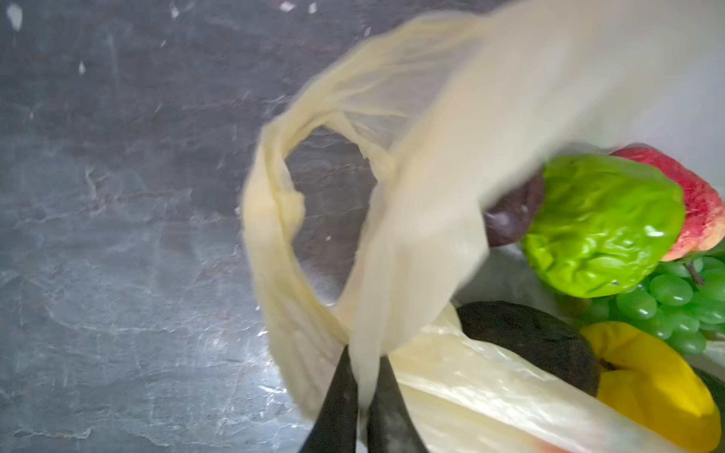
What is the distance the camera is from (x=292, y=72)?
146 mm

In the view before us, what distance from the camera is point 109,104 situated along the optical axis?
0.13 meters

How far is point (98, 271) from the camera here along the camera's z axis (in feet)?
0.44

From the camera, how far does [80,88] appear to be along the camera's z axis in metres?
0.13

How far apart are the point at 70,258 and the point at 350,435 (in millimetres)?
169

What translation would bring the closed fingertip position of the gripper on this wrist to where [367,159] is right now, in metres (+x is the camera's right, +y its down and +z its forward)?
(0.004, -0.083, 0.062)

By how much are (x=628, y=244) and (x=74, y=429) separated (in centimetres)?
29.6

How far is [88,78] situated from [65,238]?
0.257ft

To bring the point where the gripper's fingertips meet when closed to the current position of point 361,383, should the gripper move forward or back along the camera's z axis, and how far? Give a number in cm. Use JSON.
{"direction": "back", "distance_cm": 2.0}

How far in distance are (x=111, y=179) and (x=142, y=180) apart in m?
0.01

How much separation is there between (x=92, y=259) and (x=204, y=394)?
92mm

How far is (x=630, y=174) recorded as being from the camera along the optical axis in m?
0.12

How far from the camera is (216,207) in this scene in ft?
0.47

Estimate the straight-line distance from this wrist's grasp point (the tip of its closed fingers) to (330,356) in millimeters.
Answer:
32

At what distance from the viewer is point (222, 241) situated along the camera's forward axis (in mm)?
145

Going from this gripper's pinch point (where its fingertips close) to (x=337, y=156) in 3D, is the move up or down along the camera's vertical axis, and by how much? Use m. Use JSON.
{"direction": "up", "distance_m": 0.084}

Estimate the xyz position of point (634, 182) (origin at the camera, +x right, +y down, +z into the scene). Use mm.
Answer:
(127, -14, 118)

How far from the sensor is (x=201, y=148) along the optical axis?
0.462 feet

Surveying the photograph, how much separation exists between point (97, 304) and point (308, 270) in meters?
0.11

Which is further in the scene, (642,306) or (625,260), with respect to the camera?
(642,306)

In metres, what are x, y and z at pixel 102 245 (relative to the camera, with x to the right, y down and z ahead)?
(-0.138, 0.015, 0.135)

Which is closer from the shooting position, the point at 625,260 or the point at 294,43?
the point at 625,260

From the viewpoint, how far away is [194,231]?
0.466 ft

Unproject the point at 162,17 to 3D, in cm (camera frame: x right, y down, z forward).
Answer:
(-10.6, -9.8, 13.4)
